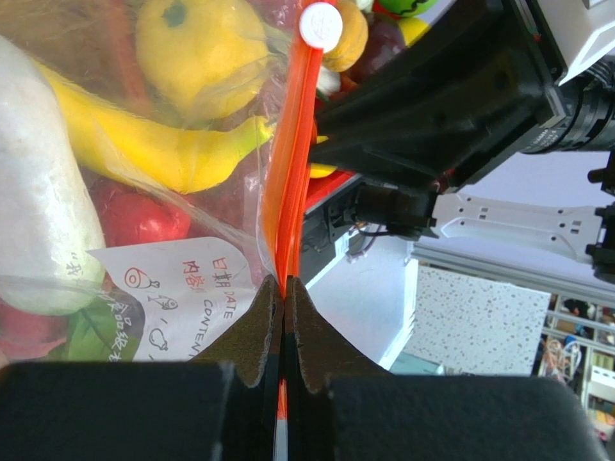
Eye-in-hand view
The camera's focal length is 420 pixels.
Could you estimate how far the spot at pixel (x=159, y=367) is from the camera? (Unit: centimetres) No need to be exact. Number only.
3
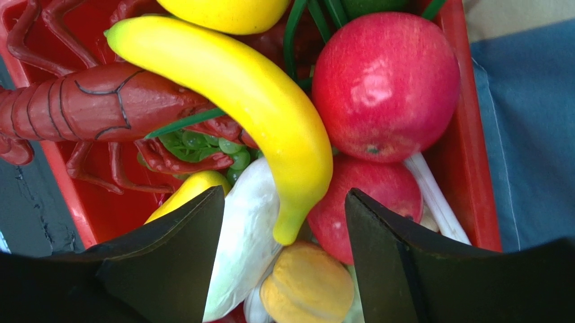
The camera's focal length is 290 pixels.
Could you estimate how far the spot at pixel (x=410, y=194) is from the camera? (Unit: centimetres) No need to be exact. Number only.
18
